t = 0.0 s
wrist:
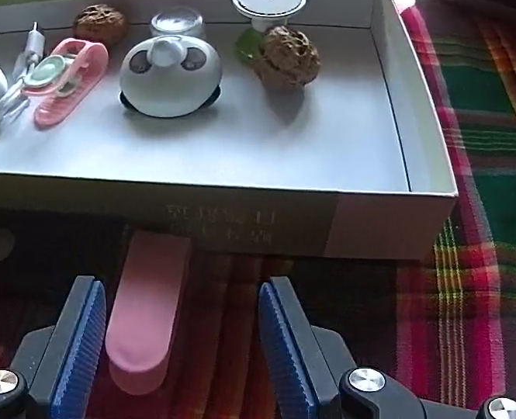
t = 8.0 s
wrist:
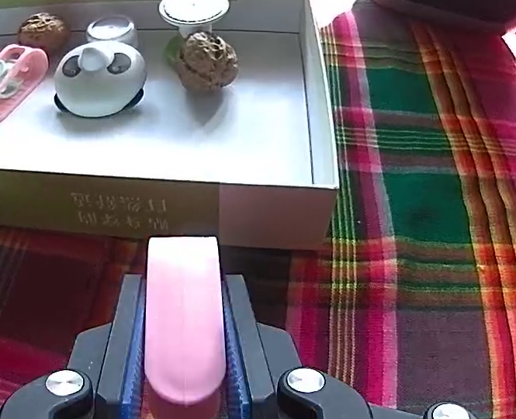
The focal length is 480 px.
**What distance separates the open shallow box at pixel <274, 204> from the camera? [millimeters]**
152

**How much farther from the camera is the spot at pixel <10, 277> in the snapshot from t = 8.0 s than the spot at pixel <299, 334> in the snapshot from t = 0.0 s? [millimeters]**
62

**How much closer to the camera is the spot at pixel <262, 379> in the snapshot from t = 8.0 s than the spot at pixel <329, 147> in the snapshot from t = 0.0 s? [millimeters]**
108

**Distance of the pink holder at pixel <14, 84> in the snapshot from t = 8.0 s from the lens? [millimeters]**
210

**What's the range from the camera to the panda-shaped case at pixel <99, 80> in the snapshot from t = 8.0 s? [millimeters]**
203

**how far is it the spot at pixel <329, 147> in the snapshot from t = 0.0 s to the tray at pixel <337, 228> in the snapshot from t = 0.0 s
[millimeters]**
55

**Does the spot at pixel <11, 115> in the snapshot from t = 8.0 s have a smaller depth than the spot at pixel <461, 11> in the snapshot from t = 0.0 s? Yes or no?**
yes

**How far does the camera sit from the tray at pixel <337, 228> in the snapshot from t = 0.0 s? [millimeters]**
145

